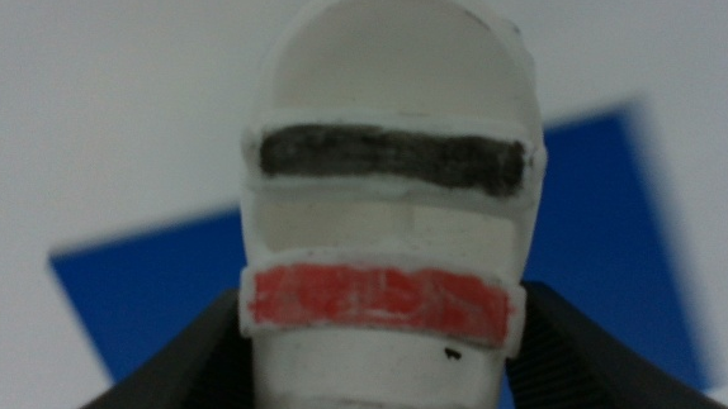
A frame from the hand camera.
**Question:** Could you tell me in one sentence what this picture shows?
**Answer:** A white, round-topped object with a black band and a red band stands out in front of a blurry blue four-sided shape on a pale surface, with dark parts visible on both sides near the bottom.

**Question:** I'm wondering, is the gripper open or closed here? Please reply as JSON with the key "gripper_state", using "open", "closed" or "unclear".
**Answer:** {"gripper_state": "unclear"}

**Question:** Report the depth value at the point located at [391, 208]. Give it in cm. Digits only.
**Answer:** 8.7

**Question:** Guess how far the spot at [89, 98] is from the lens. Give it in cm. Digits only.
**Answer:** 16.7

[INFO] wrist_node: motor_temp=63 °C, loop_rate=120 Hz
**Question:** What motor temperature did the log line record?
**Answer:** 63 °C

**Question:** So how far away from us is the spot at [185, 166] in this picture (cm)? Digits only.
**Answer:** 17.2

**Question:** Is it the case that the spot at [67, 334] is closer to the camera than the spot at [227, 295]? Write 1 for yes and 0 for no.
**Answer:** 0

